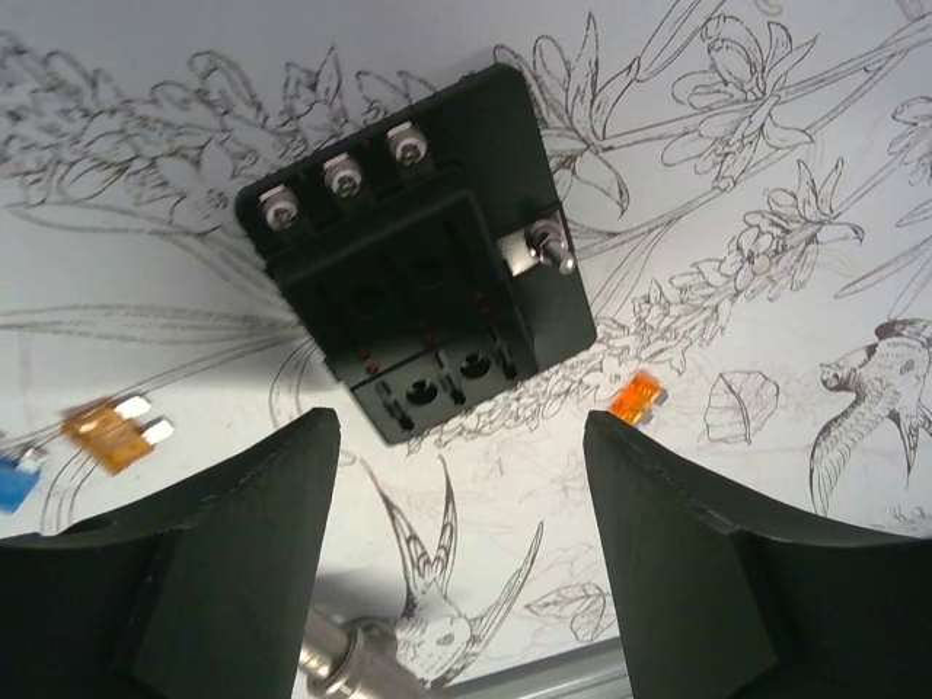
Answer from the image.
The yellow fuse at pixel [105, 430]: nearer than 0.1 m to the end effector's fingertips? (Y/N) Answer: Y
